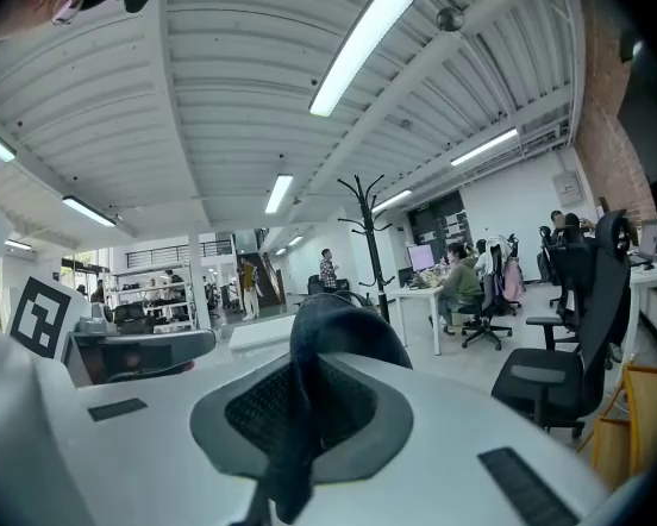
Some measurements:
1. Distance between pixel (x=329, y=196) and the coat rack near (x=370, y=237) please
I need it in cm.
~287 centimetres
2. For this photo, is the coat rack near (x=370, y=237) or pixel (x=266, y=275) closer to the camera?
The coat rack near (x=370, y=237) is the nearer one.
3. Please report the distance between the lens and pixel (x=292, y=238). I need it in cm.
It's roughly 495 centimetres from the lens.
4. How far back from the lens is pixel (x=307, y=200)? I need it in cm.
Pixel (x=307, y=200) sits about 360 centimetres away.
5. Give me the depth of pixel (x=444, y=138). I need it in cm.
The camera is 241 centimetres from pixel (x=444, y=138).
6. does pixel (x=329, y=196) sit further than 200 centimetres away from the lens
yes
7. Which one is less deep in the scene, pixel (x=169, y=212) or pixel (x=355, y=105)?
Pixel (x=355, y=105), by the look of it.
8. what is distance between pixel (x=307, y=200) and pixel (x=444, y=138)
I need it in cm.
approx 278 centimetres
